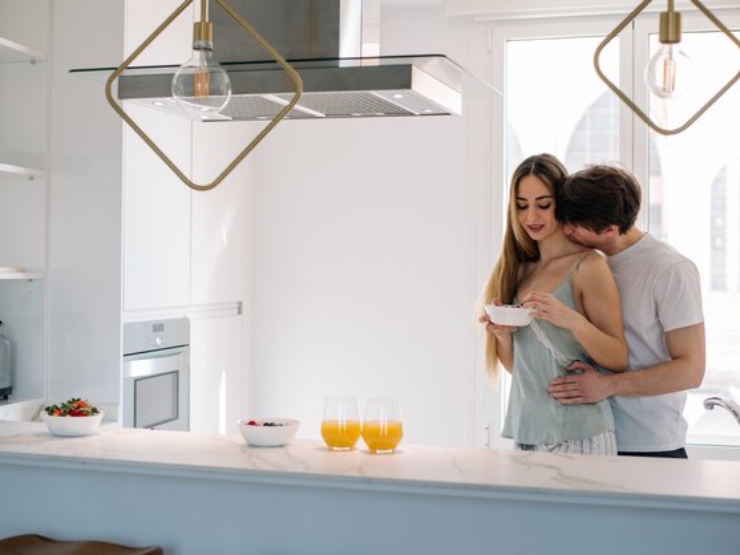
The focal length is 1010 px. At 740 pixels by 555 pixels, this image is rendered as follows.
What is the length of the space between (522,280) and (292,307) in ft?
7.10

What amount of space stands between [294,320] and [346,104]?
2.47 meters

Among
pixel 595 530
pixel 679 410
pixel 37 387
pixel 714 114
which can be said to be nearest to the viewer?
pixel 595 530

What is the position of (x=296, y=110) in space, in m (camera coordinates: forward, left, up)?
(2.75, 0.20, 0.45)

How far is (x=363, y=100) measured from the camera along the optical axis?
99.7 inches

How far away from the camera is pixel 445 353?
475 centimetres

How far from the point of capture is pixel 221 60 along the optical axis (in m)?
2.65

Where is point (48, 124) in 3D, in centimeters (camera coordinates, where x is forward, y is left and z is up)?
(366, 117, 56)

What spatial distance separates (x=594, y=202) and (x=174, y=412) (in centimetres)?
202

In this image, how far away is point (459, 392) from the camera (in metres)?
4.74

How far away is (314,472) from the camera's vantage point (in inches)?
86.6

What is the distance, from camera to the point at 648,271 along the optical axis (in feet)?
9.07

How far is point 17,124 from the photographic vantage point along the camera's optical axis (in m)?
3.67

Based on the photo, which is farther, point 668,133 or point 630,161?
point 630,161

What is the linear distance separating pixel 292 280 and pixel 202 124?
1094mm

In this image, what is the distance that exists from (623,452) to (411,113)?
43.4 inches

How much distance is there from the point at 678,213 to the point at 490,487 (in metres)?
2.89

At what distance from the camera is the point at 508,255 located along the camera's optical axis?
9.75 feet

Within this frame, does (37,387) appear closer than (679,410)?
No

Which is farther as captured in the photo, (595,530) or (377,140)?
(377,140)

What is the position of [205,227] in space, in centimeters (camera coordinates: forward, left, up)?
(427, 70, 21)

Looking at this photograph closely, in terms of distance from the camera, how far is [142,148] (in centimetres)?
371

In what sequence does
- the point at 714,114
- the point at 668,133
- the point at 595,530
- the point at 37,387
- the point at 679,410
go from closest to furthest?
the point at 668,133, the point at 595,530, the point at 679,410, the point at 37,387, the point at 714,114
